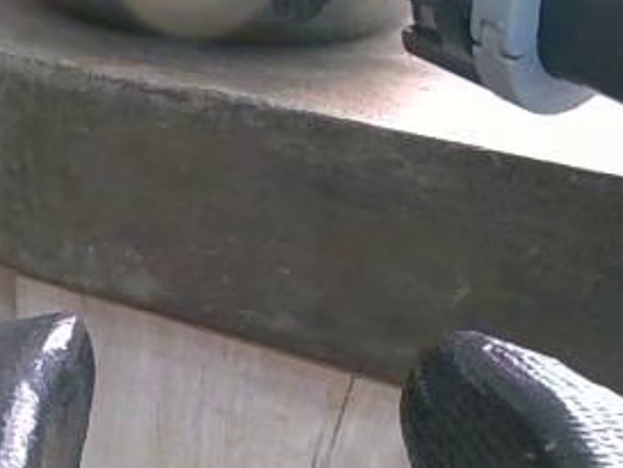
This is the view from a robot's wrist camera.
point [174, 94] z distance from camera	26.6 cm
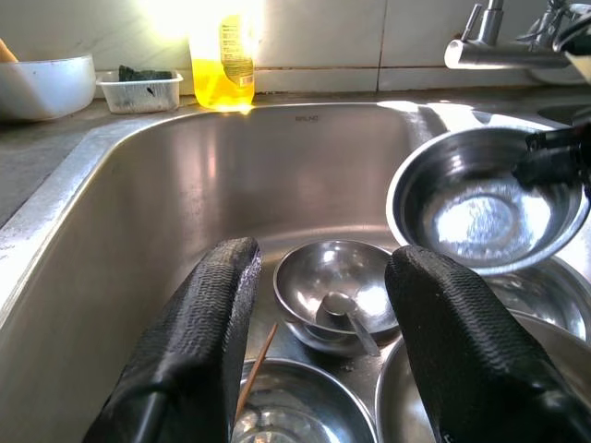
point [283, 355] z distance from camera	36.9 cm
